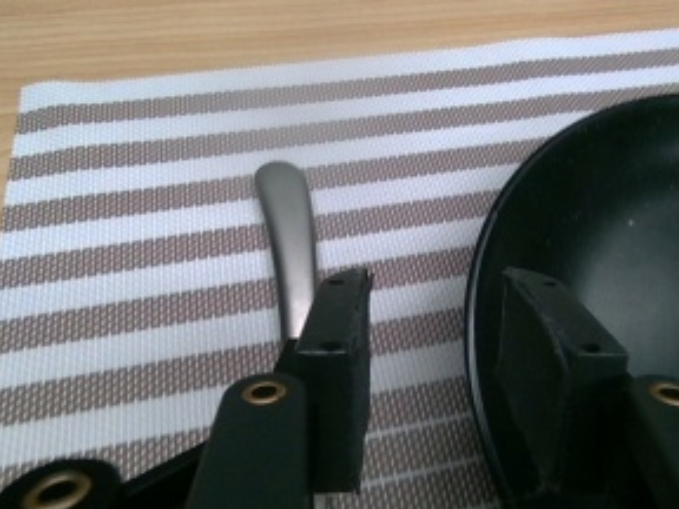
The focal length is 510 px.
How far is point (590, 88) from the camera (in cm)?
22.5
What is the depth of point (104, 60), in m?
0.21
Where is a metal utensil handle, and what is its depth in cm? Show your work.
Position in the image: (286, 232)
Edges: (271, 252), (315, 244)
Size in the image = √((315 - 271)² + (252 - 244)²) = 45 px
True size ≈ 1.5 cm
Distance = focal length × true size / size in the image = 510 × 1.5 / 45 = 17.0 cm
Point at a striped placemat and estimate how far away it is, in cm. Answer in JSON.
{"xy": [123, 236], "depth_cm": 17.3}
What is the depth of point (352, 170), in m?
0.19
